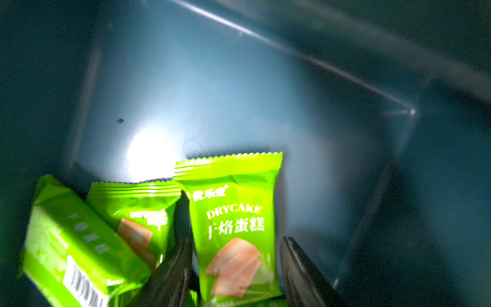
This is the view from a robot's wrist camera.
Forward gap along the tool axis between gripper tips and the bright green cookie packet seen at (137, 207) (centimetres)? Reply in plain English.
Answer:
Ignoring sideways offset, the bright green cookie packet seen at (137, 207) is ahead of the fingertips along the gripper's pointing direction by 1.0 cm.
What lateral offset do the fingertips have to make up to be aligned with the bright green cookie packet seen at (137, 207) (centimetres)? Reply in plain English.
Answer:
Measured sideways from the fingers, the position of the bright green cookie packet seen at (137, 207) is 5.7 cm left.
